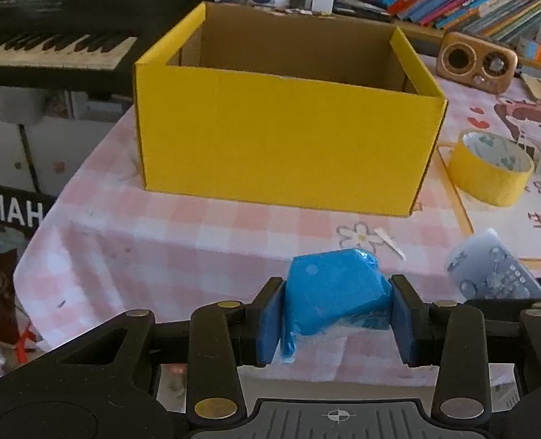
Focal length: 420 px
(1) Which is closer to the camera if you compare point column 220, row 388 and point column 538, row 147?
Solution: point column 220, row 388
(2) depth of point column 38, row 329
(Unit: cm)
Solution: 40.1 cm
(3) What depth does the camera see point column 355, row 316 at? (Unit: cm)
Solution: 13.0 cm
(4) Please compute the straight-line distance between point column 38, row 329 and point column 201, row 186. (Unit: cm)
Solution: 25.4 cm
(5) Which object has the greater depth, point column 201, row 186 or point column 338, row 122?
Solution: point column 201, row 186
